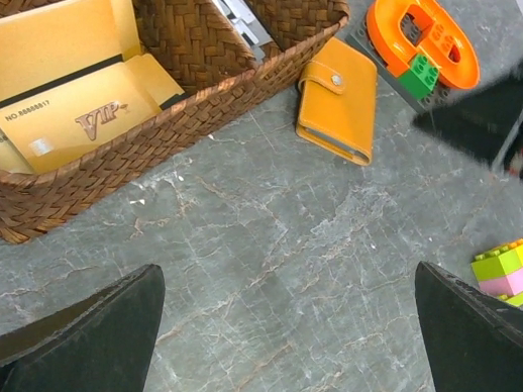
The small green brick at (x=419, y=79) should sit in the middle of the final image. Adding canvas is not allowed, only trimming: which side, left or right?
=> left
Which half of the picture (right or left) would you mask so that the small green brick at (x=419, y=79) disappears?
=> right
